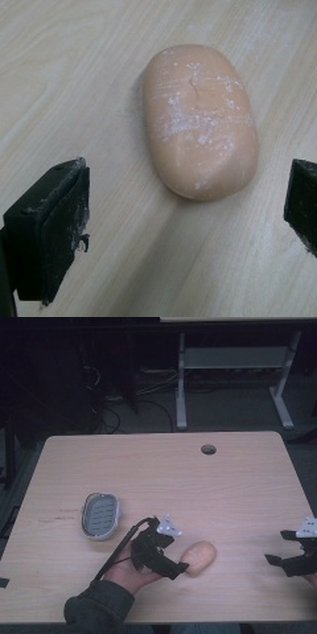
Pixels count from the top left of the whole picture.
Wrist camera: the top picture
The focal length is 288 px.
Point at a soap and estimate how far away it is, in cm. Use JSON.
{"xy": [200, 122], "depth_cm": 14.2}
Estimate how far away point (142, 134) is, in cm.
16.8
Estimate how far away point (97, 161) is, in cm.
16.0
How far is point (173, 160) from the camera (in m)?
0.140
